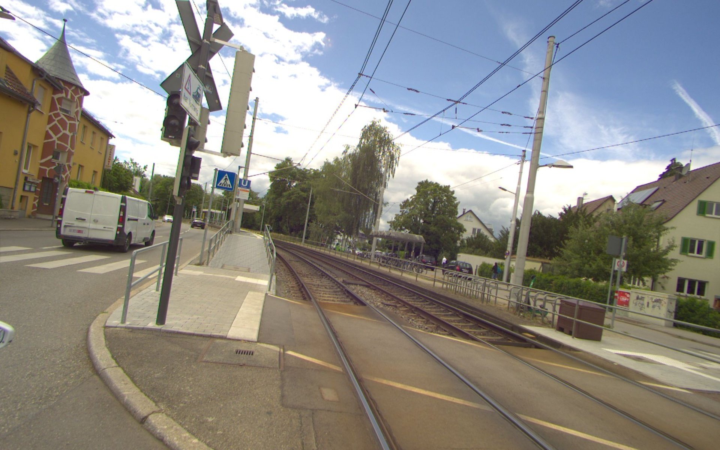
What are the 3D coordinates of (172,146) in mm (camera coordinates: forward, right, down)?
(4859, -2487, -1120)

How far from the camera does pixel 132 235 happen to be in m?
13.4

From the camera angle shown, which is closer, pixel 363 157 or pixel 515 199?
pixel 515 199

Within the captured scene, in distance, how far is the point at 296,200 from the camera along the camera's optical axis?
69.0 metres

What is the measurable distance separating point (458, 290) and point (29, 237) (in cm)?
1779

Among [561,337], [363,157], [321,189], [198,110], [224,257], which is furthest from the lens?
[321,189]

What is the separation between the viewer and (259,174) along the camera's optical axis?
101 ft

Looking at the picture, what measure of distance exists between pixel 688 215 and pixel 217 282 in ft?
109

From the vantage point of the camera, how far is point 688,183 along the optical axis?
30421 mm

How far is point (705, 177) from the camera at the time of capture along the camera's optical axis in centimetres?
2895

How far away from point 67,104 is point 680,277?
43328 mm

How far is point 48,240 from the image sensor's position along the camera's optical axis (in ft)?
44.2

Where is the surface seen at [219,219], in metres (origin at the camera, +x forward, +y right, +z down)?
(61.81, -23.79, -2.43)

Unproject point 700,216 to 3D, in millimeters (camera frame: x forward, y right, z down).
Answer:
(27237, 24957, -1346)

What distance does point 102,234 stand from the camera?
1180 centimetres

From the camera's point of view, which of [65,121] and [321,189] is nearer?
[65,121]

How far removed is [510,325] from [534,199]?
5.22m

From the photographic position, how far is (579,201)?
52509mm

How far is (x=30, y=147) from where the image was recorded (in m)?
21.2

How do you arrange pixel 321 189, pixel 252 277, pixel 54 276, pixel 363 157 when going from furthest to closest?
pixel 321 189 > pixel 363 157 > pixel 252 277 > pixel 54 276

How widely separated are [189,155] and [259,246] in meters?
15.5

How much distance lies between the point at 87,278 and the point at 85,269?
1251 millimetres

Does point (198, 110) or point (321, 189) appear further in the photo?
point (321, 189)
